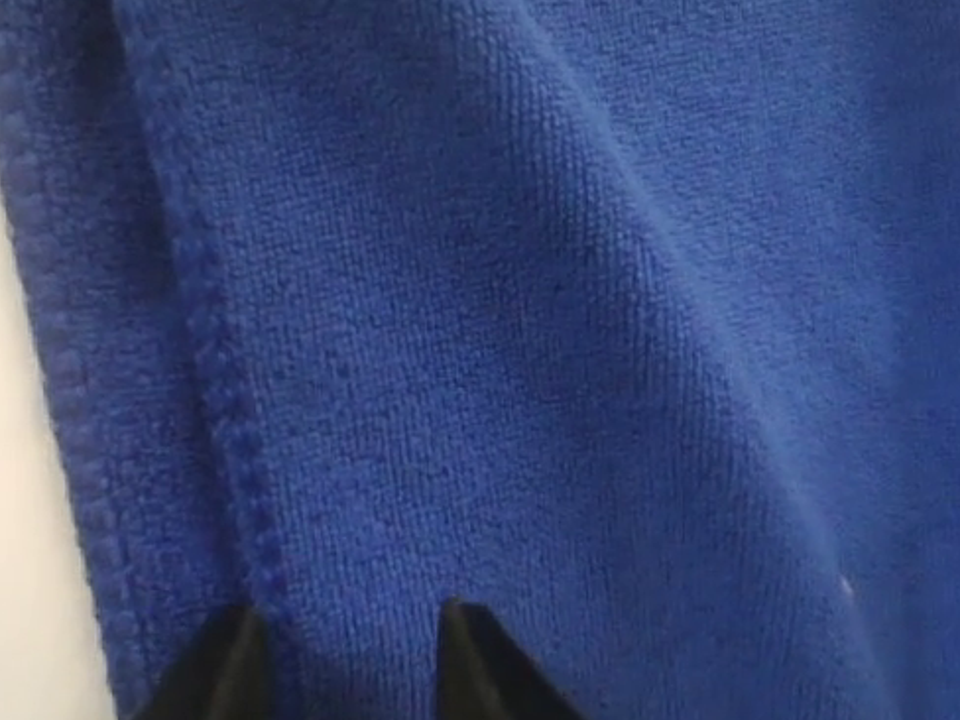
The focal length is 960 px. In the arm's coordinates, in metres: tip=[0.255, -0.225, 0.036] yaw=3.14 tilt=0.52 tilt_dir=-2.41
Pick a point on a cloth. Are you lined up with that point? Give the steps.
Cloth: at (538, 345)
Going straight down, the gripper lands at: (327, 658)
Offset right in the image ~ 0.029 m
Offset up in the image ~ 0.041 m
Image right, in the arm's axes = (cos(yaw), sin(yaw)) = (cos(3.14), sin(3.14)) = (-1.000, 0.002)
Image up, in the arm's axes = (-sin(yaw), cos(yaw)) = (-0.002, -1.000)
Move = offset right * image right + offset up * image up = 0.029 * (-1.000, 0.002) + 0.041 * (-0.002, -1.000) = (-0.029, -0.041) m
Goal = tip + move = (0.255, -0.225) + (-0.029, -0.041) = (0.226, -0.266) m
Length of the move = sqrt((-0.029)**2 + (-0.041)**2) = 0.050 m
Lined up (within 0.02 m)? 0.050 >= 0.02, so no
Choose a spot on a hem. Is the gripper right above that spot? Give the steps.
Hem: at (229, 406)
Going straight down, the gripper lands at: (327, 658)
Offset right in the image ~ -0.014 m
Offset up in the image ~ 0.033 m
Image right, in the arm's axes = (cos(yaw), sin(yaw)) = (cos(3.14), sin(3.14)) = (-1.000, 0.002)
Image up, in the arm's axes = (-sin(yaw), cos(yaw)) = (-0.002, -1.000)
Move = offset right * image right + offset up * image up = -0.014 * (-1.000, 0.002) + 0.033 * (-0.002, -1.000) = (0.014, -0.033) m
Goal = tip + move = (0.255, -0.225) + (0.014, -0.033) = (0.269, -0.258) m
Length of the move = sqrt(0.014**2 + (-0.033)**2) = 0.036 m
Lined up (within 0.02 m)? 0.036 >= 0.02, so no
